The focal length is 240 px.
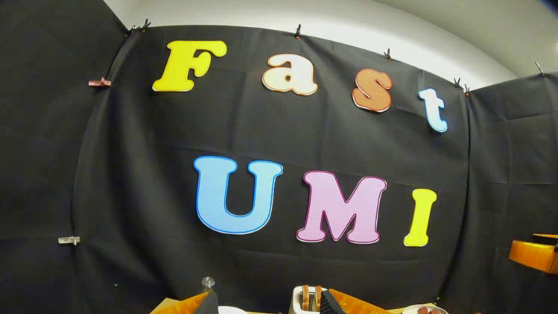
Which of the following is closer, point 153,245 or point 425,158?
point 153,245

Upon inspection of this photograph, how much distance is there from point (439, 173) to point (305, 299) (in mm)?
863

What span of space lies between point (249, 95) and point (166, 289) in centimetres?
95.2

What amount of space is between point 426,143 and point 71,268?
1651mm

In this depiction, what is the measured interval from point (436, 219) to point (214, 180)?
3.184ft

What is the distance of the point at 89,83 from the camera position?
734 millimetres

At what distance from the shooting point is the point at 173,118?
879mm

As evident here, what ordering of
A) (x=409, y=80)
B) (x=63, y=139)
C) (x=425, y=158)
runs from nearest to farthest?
(x=63, y=139), (x=425, y=158), (x=409, y=80)

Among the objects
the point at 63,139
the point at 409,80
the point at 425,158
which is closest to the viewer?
the point at 63,139

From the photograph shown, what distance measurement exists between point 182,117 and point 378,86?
0.89m

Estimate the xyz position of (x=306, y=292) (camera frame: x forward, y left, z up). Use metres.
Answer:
(0.550, -0.082, -0.416)

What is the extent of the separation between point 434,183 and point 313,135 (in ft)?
2.02

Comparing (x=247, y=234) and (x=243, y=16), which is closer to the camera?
(x=247, y=234)

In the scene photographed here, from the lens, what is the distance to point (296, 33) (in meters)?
1.06

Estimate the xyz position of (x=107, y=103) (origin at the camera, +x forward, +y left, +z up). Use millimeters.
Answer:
(822, 733, 294)

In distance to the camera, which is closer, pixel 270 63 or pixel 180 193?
pixel 180 193

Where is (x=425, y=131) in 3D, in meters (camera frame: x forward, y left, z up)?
(0.984, -0.701, 0.158)

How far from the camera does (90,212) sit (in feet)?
2.30

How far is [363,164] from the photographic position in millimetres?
913

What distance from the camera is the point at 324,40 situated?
1051 millimetres

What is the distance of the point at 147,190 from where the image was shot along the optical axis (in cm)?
78.6

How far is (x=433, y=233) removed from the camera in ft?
2.79

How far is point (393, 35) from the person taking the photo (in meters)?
1.19
